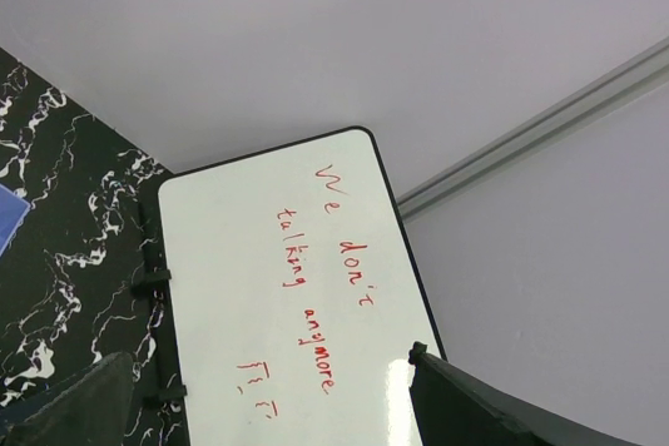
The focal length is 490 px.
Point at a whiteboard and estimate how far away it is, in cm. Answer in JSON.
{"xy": [297, 300], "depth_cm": 57.8}
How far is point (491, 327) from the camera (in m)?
0.54
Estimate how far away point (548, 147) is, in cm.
59.2
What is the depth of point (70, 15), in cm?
56.2
